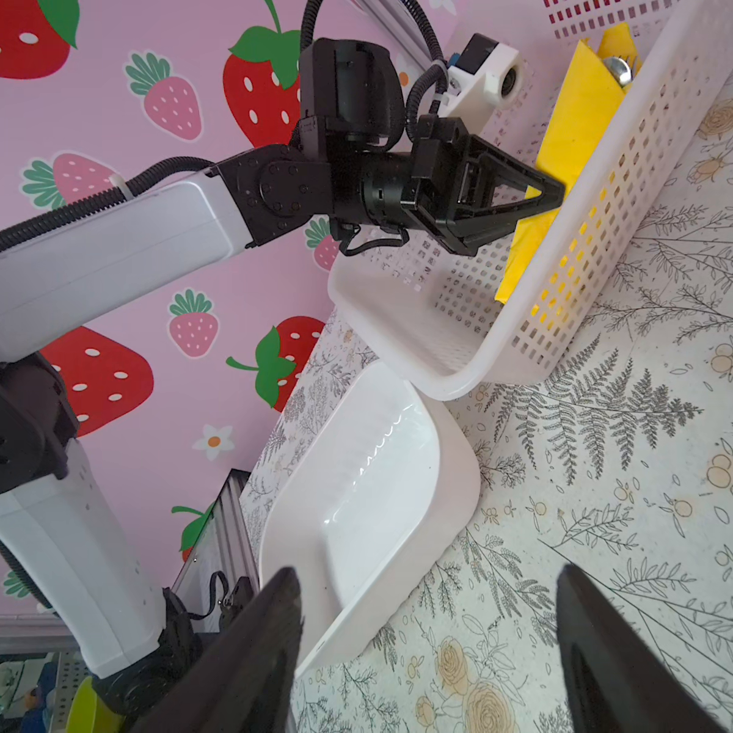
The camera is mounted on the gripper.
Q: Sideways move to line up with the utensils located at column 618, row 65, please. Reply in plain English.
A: Close to 0.136 meters right.
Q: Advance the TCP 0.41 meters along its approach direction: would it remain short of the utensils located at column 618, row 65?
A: No.
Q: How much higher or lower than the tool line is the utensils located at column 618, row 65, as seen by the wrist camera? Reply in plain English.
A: 0.129 meters up.
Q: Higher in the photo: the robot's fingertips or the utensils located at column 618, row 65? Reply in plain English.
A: The utensils located at column 618, row 65 is higher in the photo.
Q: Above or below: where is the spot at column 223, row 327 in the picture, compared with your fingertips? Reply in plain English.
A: In the picture, the spot at column 223, row 327 is above the fingertips.
